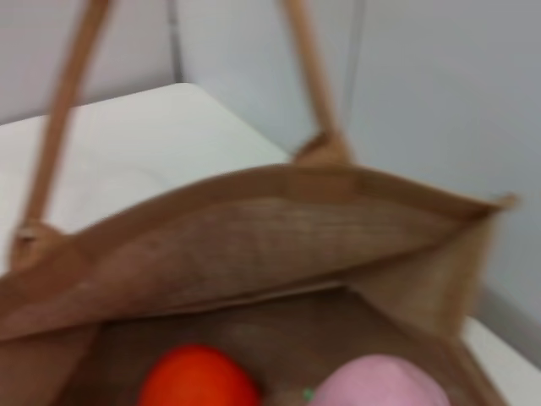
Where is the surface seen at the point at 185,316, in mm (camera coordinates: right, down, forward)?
(-78, 97, 441)

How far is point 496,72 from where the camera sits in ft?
1.300

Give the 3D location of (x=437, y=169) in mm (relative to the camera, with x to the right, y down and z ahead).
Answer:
(151, -32, 481)

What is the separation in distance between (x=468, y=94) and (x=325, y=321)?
0.225 metres

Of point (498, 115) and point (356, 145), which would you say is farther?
point (356, 145)

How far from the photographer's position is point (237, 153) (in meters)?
0.688

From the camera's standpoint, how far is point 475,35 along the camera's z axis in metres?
0.399

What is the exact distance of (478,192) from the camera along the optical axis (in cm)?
45.3

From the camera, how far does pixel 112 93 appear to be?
0.809 meters

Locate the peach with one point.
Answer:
(380, 383)

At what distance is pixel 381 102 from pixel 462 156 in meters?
0.100

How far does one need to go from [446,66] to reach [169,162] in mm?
367

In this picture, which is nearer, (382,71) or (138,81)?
(382,71)

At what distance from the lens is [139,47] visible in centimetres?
79.6

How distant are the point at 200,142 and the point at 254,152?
7.7 centimetres

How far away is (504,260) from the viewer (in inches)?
18.11

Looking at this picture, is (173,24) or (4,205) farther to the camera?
(173,24)

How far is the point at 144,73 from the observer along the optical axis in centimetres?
82.6
